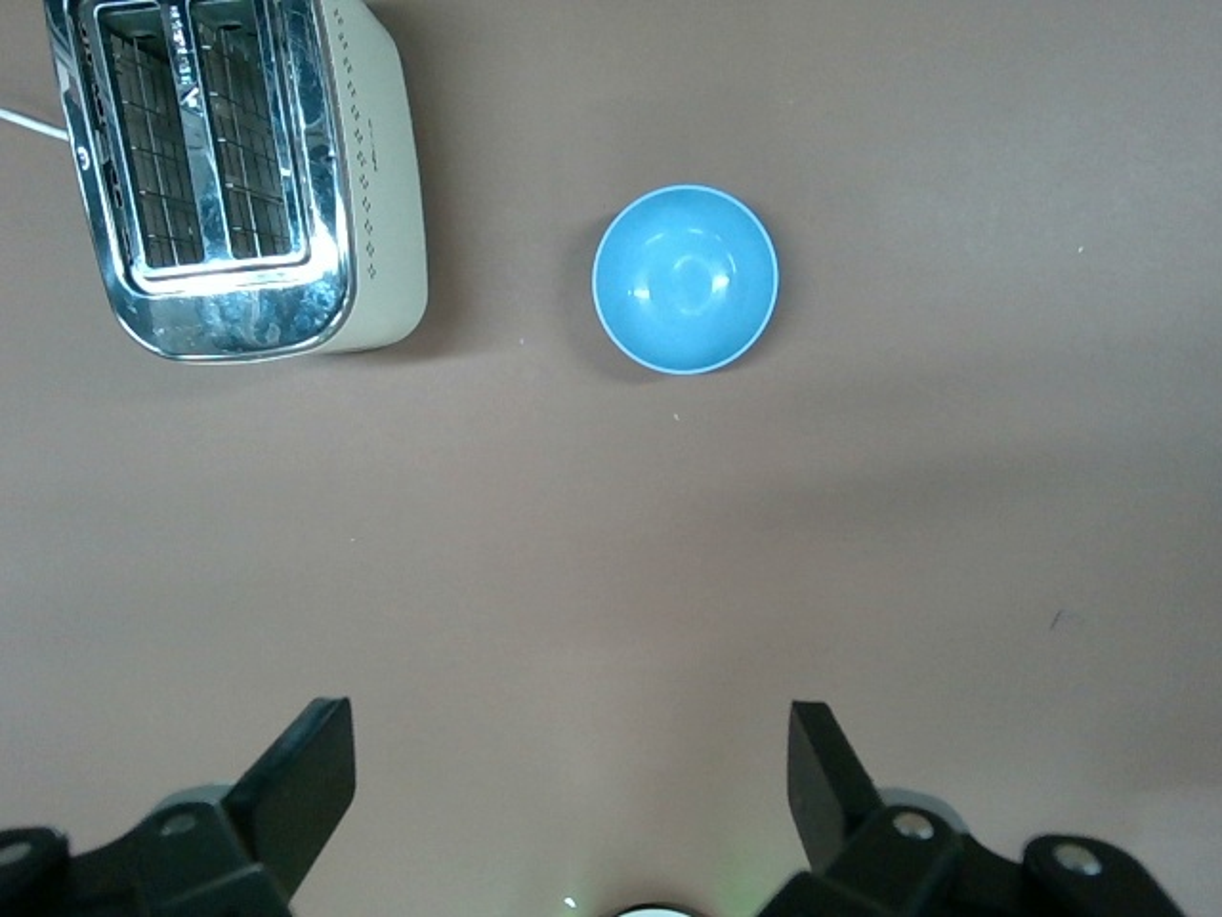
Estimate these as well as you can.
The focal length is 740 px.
Q1. To put the blue bowl @ (684,262) where the toaster is, should it go right or left in the photo?
A1. left

Q2. Considering only width, is the blue bowl @ (684,262) too wide to pass between fingers opened to 2.5 in?
A2. yes

